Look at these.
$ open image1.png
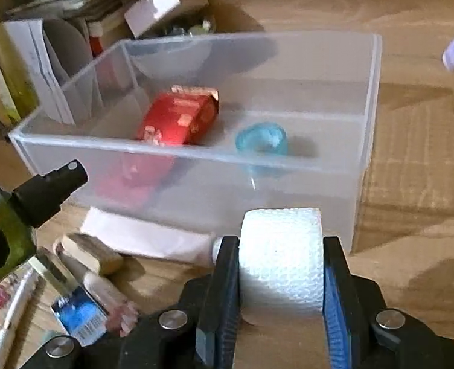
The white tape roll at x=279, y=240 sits 10.9 cm from the camera.
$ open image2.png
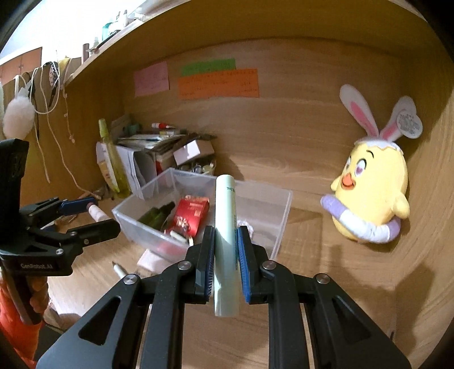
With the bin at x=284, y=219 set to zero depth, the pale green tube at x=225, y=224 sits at -10.1 cm.
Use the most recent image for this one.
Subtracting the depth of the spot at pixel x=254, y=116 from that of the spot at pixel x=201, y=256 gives -27.0 cm.
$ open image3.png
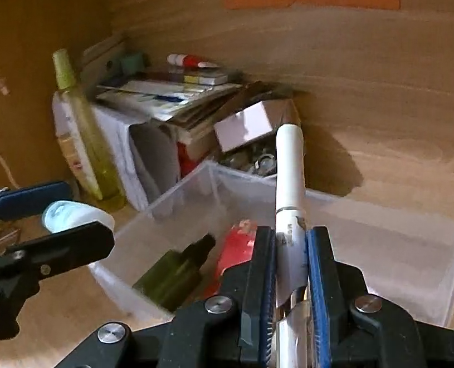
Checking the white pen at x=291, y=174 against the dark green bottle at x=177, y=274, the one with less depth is the white pen.
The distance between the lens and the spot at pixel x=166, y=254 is 30.5 cm.
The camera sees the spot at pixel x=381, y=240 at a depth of 26.6 cm.
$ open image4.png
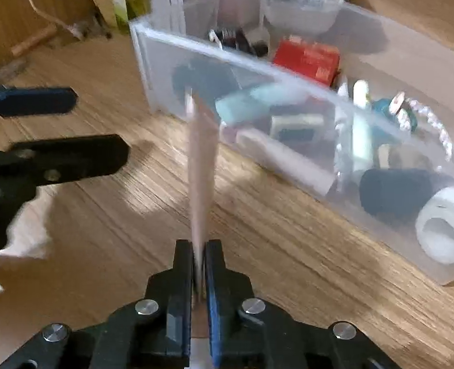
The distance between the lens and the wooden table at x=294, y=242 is 15.6 cm.
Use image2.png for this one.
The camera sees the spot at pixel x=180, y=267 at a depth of 7.6 cm.
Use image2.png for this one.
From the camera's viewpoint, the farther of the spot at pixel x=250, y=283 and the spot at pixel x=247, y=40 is the spot at pixel x=247, y=40.
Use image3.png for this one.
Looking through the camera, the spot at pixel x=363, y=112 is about 34.5 cm away.
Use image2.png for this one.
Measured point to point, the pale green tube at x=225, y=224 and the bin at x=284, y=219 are 12.9 cm apart.
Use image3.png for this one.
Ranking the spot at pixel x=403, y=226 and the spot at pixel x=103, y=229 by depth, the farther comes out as the spot at pixel x=403, y=226.
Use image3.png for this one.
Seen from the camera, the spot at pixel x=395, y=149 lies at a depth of 34.3 cm.
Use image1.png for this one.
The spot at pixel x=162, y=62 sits 35.3 cm from the camera.
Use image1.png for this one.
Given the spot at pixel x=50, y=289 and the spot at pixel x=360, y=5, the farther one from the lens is the spot at pixel x=360, y=5.
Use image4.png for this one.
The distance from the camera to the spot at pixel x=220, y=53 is 13.8 cm.
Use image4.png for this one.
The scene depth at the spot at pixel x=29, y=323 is 11.9 cm.
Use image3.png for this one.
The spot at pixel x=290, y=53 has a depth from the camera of 36.2 cm.
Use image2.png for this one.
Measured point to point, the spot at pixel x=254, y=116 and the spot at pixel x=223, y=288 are 34.6 cm apart.
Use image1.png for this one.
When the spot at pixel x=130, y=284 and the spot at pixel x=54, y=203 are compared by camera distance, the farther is the spot at pixel x=130, y=284.
